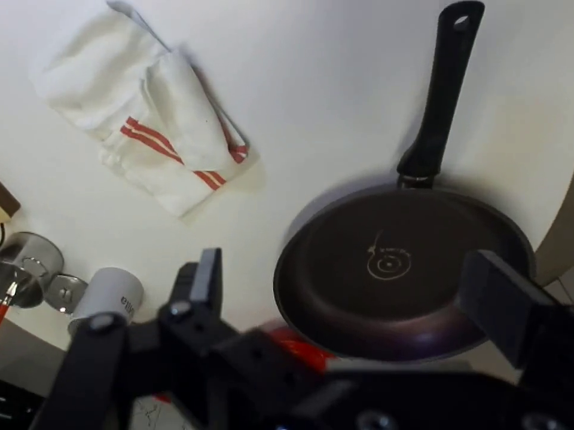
How far away does point (155,343) sit from the point where this was shot? About 0.107 m.
Please estimate how far point (72,328) lies from point (252,379). About 0.614 m.
How far do you reckon point (235,92) is from point (300,285)? About 0.296 m.
Quick one: depth of point (235,92)? About 0.476 m.
